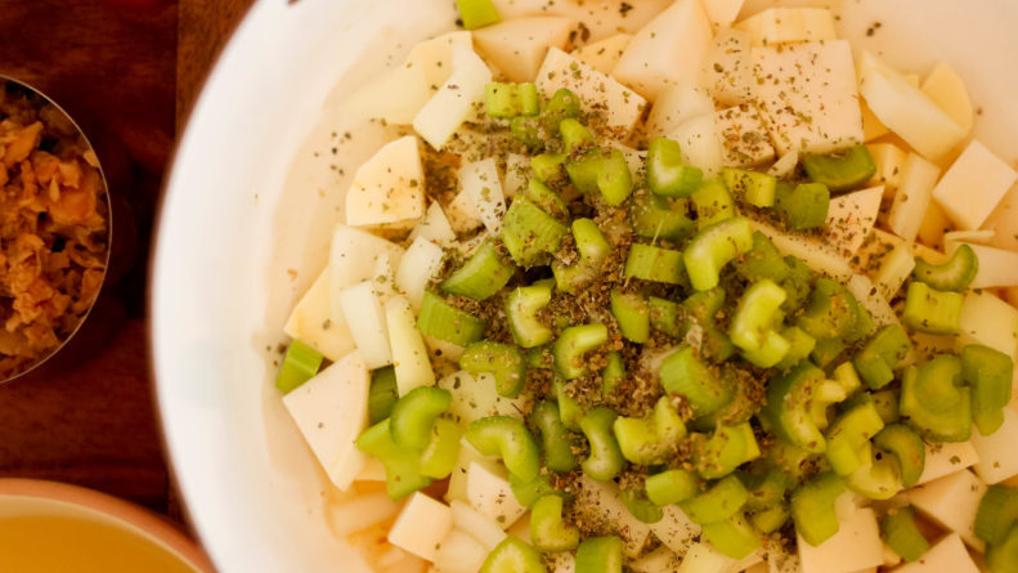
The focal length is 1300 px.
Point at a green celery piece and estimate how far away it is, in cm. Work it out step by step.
Position in the image: (839, 169)
Edge pixels: (805, 169), (875, 168)
Span in the image = √((875 − 805)² + (169 − 168)²) = 70 px
Real span ≈ 1.6 cm
Distance from the camera = focal length × real span / span in the image = 1300 × 1.6 / 70 = 29.7 cm
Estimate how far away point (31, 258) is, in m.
0.30
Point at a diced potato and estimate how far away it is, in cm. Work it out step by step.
Position in the image: (333, 417)
Edge pixels: (333, 365), (335, 487)
Span in the image = √((335 − 333)² + (487 − 365)²) = 122 px
Real span ≈ 2.7 cm
Distance from the camera = focal length × real span / span in the image = 1300 × 2.7 / 122 = 28.8 cm
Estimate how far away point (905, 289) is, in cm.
29.1
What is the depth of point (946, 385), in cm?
27.6
